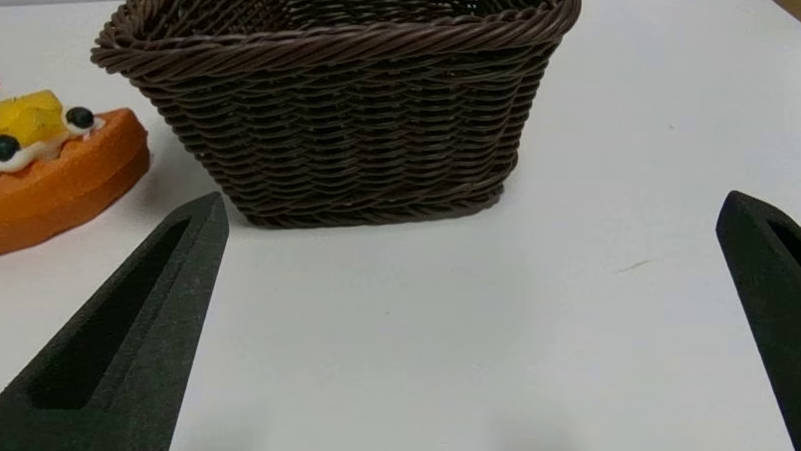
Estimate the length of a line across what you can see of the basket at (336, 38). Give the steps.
True span ≈ 16.6 cm
Edges: (125, 75), (559, 39)
Apparent span = √((559 - 125)² + (75 - 39)²) = 435 px
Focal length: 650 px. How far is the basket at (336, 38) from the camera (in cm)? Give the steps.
Distance from the camera = focal length · true span / apparent span = 650 · 16.6 / 435 = 24.8 cm
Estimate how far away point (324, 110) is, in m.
0.265
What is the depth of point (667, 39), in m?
0.495
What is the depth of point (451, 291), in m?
0.282
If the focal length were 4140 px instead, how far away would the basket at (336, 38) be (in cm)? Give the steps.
Distance from the camera = focal length · true span / apparent span = 4140 · 16.6 / 435 = 158.0 cm
